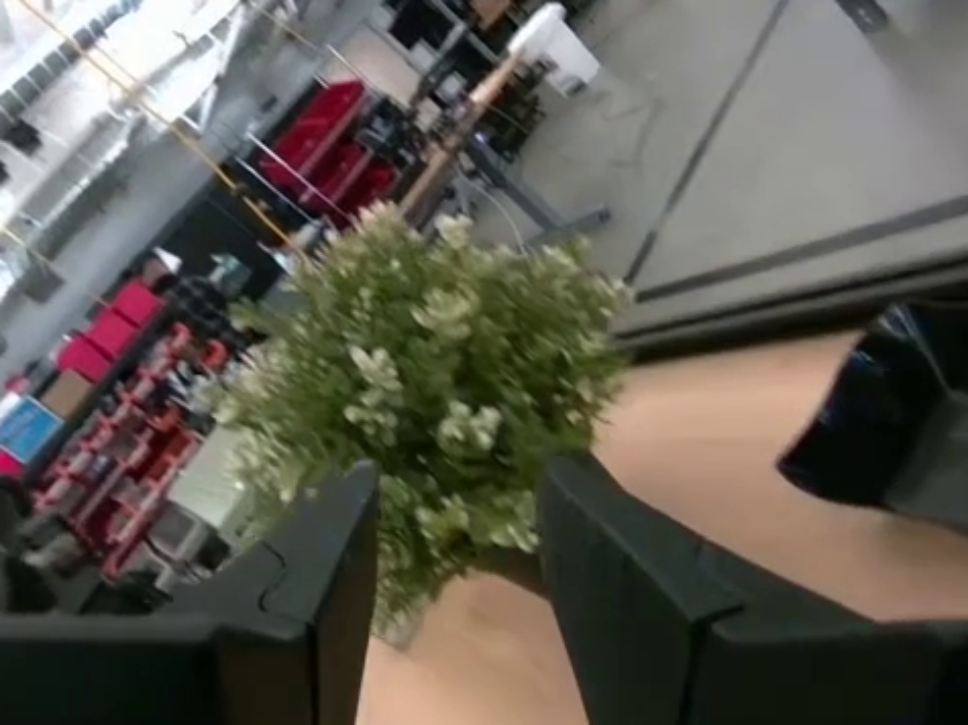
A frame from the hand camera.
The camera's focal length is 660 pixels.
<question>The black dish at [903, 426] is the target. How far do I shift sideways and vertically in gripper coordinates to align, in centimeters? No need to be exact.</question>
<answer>Right by 19 centimeters and down by 5 centimeters.</answer>
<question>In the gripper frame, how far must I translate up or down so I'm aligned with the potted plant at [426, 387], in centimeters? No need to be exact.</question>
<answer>Down by 4 centimeters.</answer>
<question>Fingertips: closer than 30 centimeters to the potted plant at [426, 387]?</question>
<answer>Yes.</answer>
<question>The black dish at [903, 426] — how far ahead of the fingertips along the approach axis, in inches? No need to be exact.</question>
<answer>5 inches.</answer>
